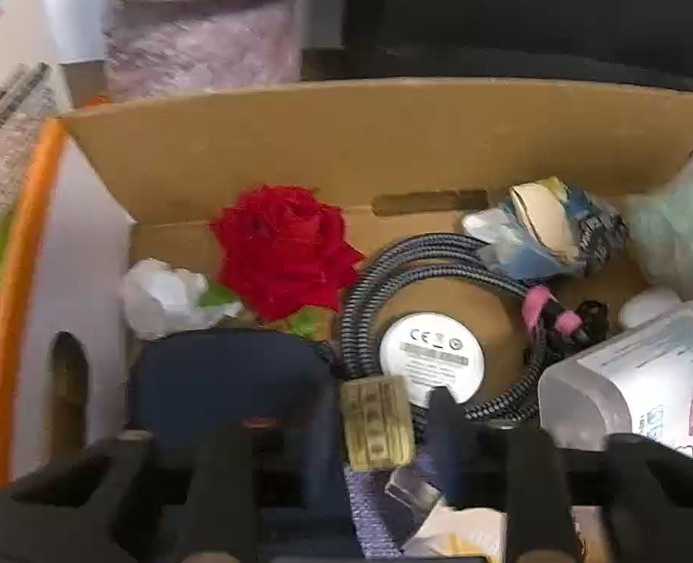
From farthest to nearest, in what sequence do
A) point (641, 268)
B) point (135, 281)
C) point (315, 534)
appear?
point (641, 268) → point (135, 281) → point (315, 534)

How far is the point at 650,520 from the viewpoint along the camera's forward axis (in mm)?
64

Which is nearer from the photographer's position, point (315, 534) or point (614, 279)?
point (315, 534)

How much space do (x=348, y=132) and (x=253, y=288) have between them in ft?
0.231

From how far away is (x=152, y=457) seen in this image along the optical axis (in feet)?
0.296

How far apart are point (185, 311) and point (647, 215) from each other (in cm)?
19.3

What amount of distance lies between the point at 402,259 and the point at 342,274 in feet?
0.093

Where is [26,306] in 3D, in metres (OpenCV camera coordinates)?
(-0.096, 0.008, 0.154)

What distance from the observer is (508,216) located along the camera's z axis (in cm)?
23.1

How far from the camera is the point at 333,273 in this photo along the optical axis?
0.729 ft

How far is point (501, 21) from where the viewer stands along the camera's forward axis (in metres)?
0.235

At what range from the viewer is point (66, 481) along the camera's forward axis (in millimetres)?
80

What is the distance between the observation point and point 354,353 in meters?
0.212

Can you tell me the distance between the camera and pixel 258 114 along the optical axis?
20.7 cm

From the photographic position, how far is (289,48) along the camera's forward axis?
0.885ft

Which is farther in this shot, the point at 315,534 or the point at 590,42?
the point at 590,42

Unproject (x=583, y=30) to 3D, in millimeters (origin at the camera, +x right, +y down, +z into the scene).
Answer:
(113, -121, 242)

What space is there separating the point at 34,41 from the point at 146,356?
0.121 metres

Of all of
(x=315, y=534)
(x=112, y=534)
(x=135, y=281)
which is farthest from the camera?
(x=135, y=281)

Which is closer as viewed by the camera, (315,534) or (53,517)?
(53,517)

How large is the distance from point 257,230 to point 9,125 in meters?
0.103

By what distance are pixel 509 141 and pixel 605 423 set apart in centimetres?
13.6

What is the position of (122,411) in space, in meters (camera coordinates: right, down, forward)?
(-0.082, 0.047, 0.194)
